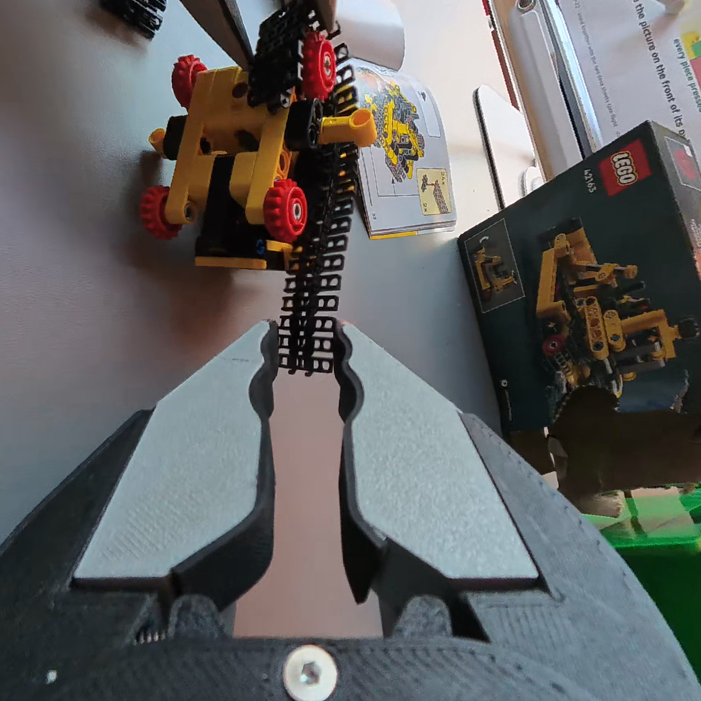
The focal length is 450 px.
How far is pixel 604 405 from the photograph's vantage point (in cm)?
26.7

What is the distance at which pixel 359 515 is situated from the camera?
0.07 meters

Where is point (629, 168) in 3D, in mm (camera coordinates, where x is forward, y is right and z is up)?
(243, 136, 90)

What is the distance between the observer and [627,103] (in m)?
0.32

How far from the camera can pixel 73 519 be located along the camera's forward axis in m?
0.07

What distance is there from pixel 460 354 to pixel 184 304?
18.5cm

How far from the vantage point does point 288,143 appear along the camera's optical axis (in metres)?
0.14

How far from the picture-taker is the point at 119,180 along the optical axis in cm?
15.7

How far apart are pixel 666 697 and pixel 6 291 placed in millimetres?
164

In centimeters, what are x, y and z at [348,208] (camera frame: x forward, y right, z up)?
(15.3, -0.2, 4.7)

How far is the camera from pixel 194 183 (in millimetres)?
143

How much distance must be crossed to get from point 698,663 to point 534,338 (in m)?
0.31

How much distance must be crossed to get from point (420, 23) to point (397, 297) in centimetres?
26.9

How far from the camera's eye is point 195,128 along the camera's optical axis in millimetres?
148

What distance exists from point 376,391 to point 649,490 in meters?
0.26

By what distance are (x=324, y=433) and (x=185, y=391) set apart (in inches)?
4.08

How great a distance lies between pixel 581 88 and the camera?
32.5 cm

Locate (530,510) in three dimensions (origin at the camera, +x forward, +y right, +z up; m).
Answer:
(0.077, 0.029, -0.027)
